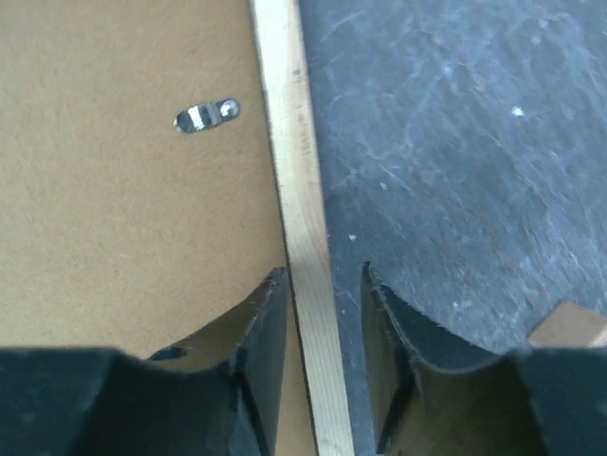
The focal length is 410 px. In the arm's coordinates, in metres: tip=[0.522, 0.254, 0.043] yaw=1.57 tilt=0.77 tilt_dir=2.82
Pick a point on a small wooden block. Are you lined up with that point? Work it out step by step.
Small wooden block: pixel (579, 328)
Going straight down, the gripper lands at: (318, 269)
Gap right in the picture ≈ 0.132 m
Gap up in the picture ≈ -0.040 m
Picture right, in the arm's axes = (cos(yaw), sin(yaw)) = (cos(1.57), sin(1.57)) = (0.001, 1.000)
Picture up, in the arm's axes = (-sin(yaw), cos(yaw)) = (-1.000, 0.001)
Move = gap right × picture right + gap up × picture up = 0.132 × (0.001, 1.000) + (-0.040) × (-1.000, 0.001) = (0.040, 0.132) m
Goal = tip + move = (0.522, 0.254) + (0.040, 0.132) = (0.562, 0.386) m
Distance to move = √(0.040² + 0.132²) = 0.138 m
Lined up (within 0.02 m)? 0.138 ≥ 0.02, so no
